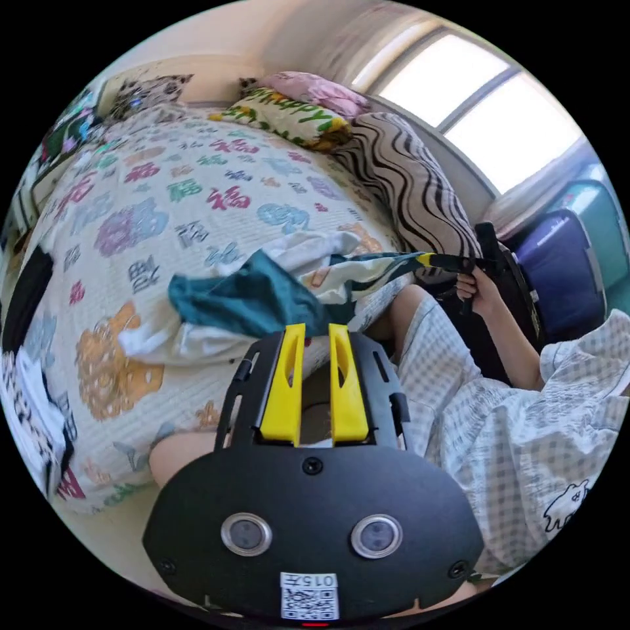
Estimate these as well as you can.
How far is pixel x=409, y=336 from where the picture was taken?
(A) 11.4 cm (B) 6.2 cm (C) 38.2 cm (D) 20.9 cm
C
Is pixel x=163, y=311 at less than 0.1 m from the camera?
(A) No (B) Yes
A
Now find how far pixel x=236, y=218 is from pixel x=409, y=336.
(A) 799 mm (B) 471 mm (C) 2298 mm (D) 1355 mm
B
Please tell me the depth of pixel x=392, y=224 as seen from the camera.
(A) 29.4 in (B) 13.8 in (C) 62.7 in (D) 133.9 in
A
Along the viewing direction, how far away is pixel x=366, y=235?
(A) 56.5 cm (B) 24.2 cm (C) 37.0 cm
A
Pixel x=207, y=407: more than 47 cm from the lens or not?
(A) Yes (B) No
B
